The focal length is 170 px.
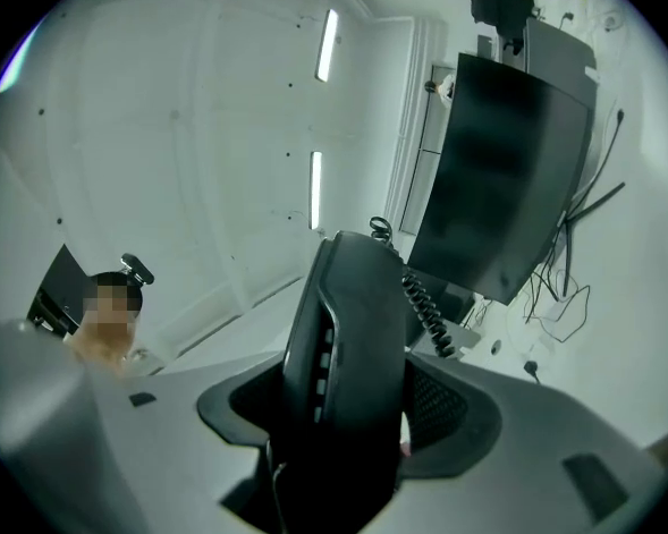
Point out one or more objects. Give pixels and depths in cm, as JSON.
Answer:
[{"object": "telephone", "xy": [356, 324], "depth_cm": 8.8}]

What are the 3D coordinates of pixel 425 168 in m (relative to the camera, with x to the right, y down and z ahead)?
(1.745, -1.917, 2.784)

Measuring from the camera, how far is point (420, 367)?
76 mm

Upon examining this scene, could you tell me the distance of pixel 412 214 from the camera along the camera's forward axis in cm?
340.6

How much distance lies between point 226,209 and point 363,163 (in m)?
2.549

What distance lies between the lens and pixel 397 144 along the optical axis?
2.410 m

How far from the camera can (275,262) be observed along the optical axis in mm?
3109

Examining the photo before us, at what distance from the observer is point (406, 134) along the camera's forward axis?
2.303 meters

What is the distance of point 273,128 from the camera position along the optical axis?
1.984m

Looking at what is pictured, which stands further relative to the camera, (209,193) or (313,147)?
(313,147)

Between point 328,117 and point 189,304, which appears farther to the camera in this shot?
point 328,117

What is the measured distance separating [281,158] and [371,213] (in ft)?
6.731

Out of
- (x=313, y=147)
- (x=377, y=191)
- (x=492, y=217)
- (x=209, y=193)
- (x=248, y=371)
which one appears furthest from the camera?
(x=377, y=191)

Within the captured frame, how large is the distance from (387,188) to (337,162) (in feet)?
3.729

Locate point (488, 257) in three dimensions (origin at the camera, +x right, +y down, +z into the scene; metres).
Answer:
(0.422, -0.028, 0.369)

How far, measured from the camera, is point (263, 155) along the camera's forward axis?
6.854 feet

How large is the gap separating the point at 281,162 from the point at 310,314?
2.911m

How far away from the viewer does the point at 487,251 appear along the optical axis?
1.193ft
